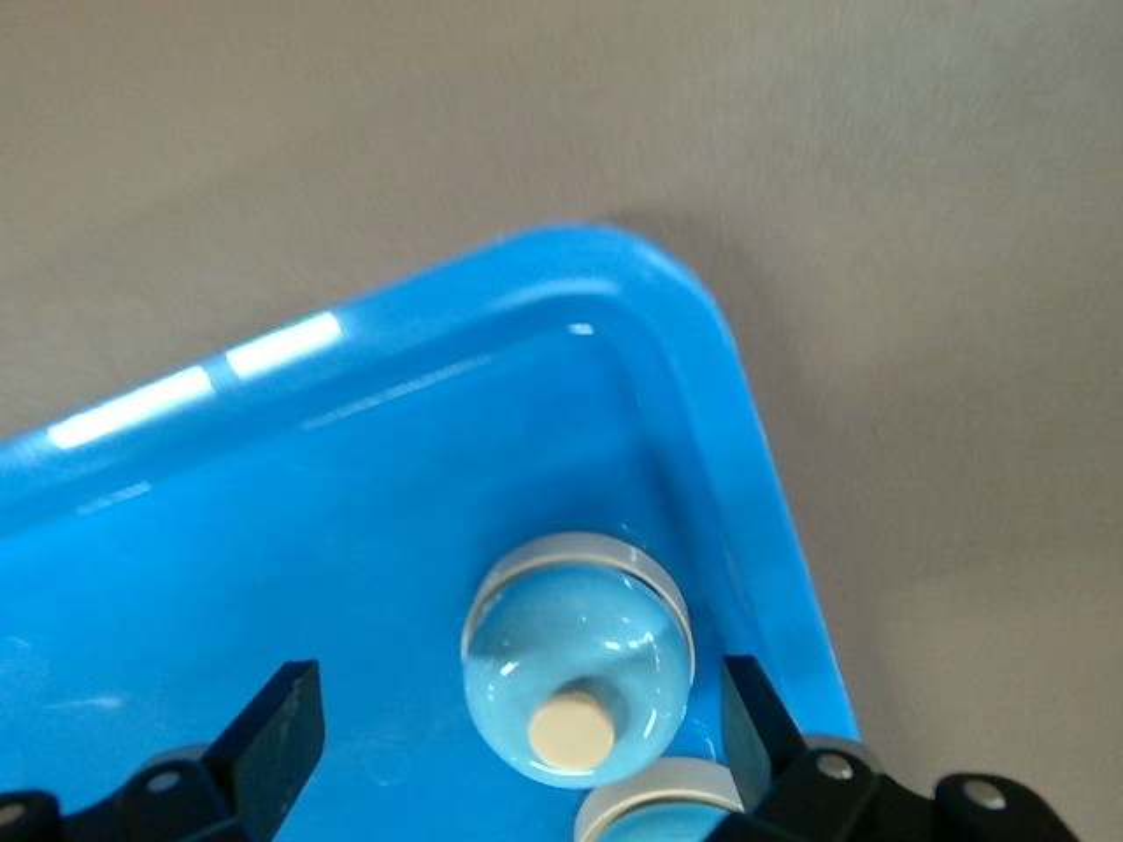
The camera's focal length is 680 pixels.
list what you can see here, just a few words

blue tray, two light blue domed objects, black gripper fingers, beige-brown surface

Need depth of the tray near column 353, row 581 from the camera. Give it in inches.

7.8 inches

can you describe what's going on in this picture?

a shiny blue tray sits on a plain beige-brown surface, with one rounded corner in view. inside it is a light blue dome-shaped thing with a cream knob on top and a pale rim, and part of a similar one shows at the bottom edge. the black fingers of a gripper reach in from the bottom left and right.

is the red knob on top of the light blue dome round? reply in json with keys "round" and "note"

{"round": true, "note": "the knob is cream coloured, not red"}

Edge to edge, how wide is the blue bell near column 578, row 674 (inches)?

2.3 inches

